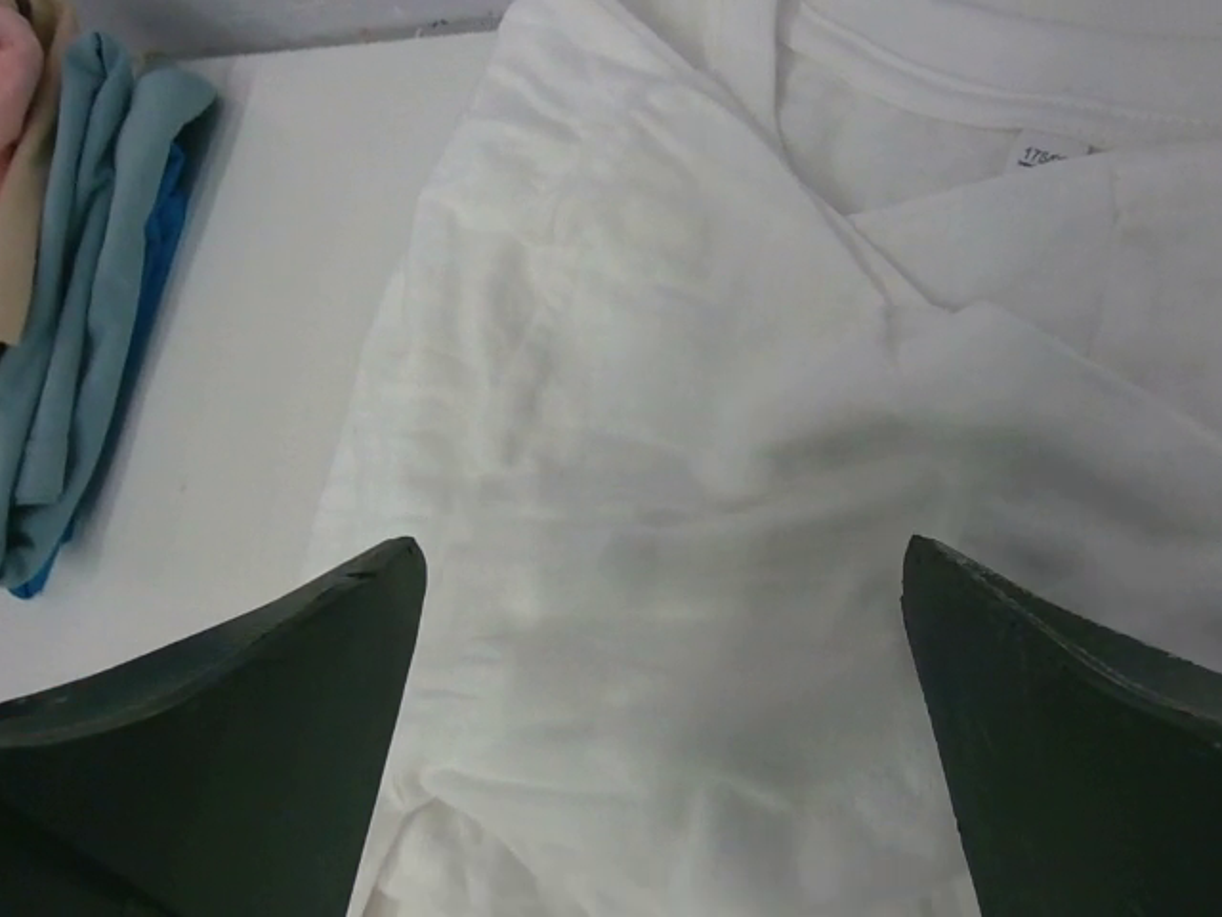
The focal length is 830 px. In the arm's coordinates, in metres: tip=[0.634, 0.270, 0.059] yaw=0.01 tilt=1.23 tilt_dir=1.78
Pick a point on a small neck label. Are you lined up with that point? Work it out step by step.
Small neck label: pixel (1051, 157)
Where the gripper would land if lowered vertically: (748, 582)
Offset right in the image ~ 0.072 m
Offset up in the image ~ 0.078 m
Image right, in the arm's axes = (cos(yaw), sin(yaw)) = (cos(0.01), sin(0.01)) = (1.000, 0.010)
Image up, in the arm's axes = (-sin(yaw), cos(yaw)) = (-0.010, 1.000)
Move = offset right * image right + offset up * image up = 0.072 * (1.000, 0.010) + 0.078 * (-0.010, 1.000) = (0.071, 0.079) m
Goal = tip + move = (0.634, 0.270) + (0.071, 0.079) = (0.705, 0.349) m
Distance to move = sqrt(0.071**2 + 0.079**2) = 0.106 m
Lined up (within 0.02 m)? 0.106 >= 0.02, so no
